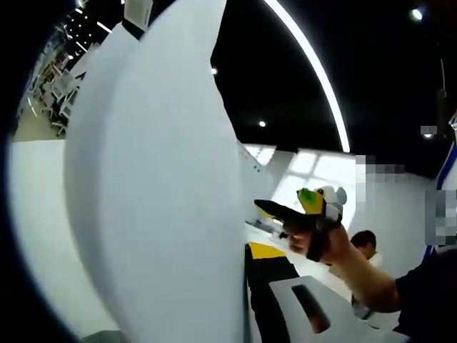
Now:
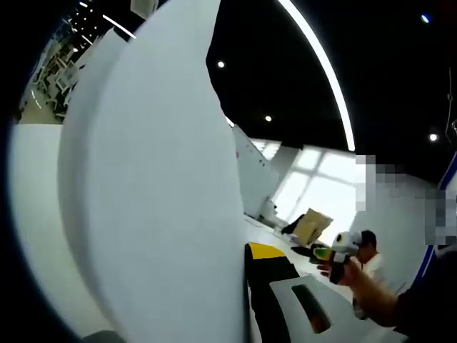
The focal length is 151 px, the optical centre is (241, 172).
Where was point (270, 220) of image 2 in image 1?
[267, 225]
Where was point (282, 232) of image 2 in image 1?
[280, 237]
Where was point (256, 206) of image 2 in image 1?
[252, 211]
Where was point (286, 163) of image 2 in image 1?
[281, 168]
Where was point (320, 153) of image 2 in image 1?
[315, 156]
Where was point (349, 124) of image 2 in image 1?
[343, 126]
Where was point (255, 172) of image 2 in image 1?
[251, 178]
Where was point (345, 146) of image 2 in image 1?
[339, 147]
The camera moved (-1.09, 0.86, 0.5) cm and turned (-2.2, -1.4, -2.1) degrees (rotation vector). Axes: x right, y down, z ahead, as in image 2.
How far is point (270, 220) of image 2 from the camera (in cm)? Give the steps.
In image 1: (267, 225)
Lens distortion: small
Without the rotation = (267, 225) rotated by (2.2, 1.4, 2.1) degrees = (269, 220)
Disparity in x = 269 - 270 = -1 px, too small to triangulate
Estimated depth ≈ 260.8 cm
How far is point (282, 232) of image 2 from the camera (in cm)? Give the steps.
In image 1: (280, 237)
Lens distortion: too large to triangulate
Estimated depth ≈ 181.8 cm
